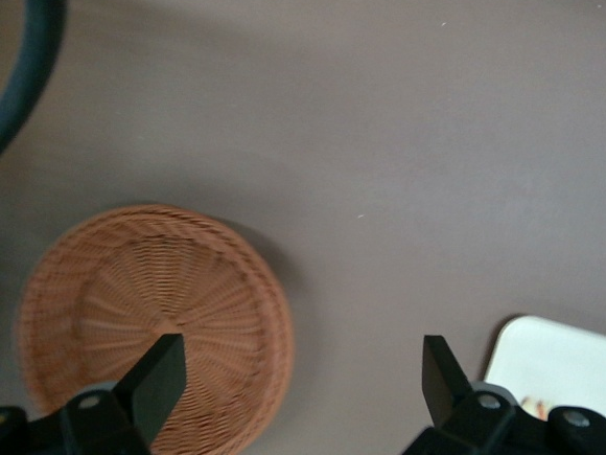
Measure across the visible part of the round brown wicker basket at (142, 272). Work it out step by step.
Actual span ≈ 28.7 cm
Edge pixels: (30, 279), (288, 375)
Span in pixels = √((288 - 30)² + (375 - 279)²) = 275 px
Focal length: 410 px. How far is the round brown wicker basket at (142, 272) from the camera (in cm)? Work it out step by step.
Distance from the camera = focal length · actual span / span in pixels = 410 · 28.7 / 275 = 42.8 cm
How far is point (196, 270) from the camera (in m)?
0.458
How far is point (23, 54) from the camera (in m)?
0.452
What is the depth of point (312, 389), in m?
0.481
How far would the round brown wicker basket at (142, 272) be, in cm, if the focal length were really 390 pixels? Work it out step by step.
Distance from the camera = focal length · actual span / span in pixels = 390 · 28.7 / 275 = 40.7 cm
